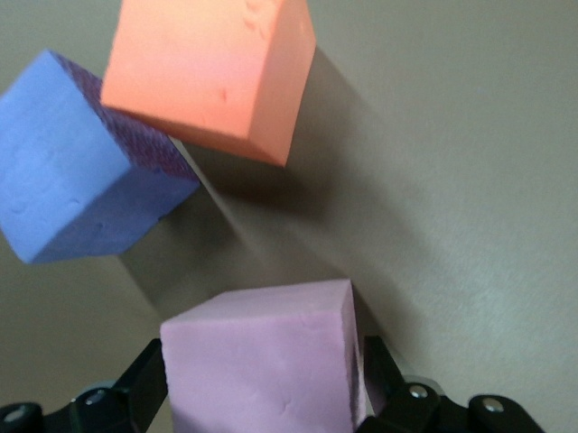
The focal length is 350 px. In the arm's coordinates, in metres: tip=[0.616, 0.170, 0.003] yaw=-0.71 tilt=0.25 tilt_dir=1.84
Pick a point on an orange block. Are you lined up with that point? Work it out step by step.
Orange block: at (211, 71)
Where the gripper would land: (268, 344)
Offset right in the picture ≈ -0.003 m
Offset up in the picture ≈ 0.107 m
Picture right, in the arm's axes = (cos(yaw), sin(yaw)) = (cos(-0.71), sin(-0.71)) = (0.758, -0.652)
Picture up, in the arm's axes = (-sin(yaw), cos(yaw)) = (0.652, 0.758)
Move = offset right × picture right + offset up × picture up = -0.003 × (0.758, -0.652) + 0.107 × (0.652, 0.758) = (0.067, 0.083) m
Target = tip + move = (0.616, 0.170) + (0.067, 0.083) = (0.683, 0.253) m
Length of the move = √(0.067² + 0.083²) = 0.107 m
Lined up (within 0.02 m)? 0.107 ≥ 0.02, so no
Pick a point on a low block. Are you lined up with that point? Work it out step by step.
Low block: at (91, 176)
Where the gripper would land: (268, 344)
Offset right in the picture ≈ -0.052 m
Offset up in the picture ≈ 0.074 m
Picture right, in the arm's axes = (cos(yaw), sin(yaw)) = (cos(-0.71), sin(-0.71)) = (0.758, -0.652)
Picture up, in the arm's axes = (-sin(yaw), cos(yaw)) = (0.652, 0.758)
Move = offset right × picture right + offset up × picture up = -0.052 × (0.758, -0.652) + 0.074 × (0.652, 0.758) = (0.009, 0.090) m
Target = tip + move = (0.616, 0.170) + (0.009, 0.090) = (0.625, 0.260) m
Length of the move = √(0.009² + 0.090²) = 0.090 m
Lined up (within 0.02 m)? 0.090 ≥ 0.02, so no
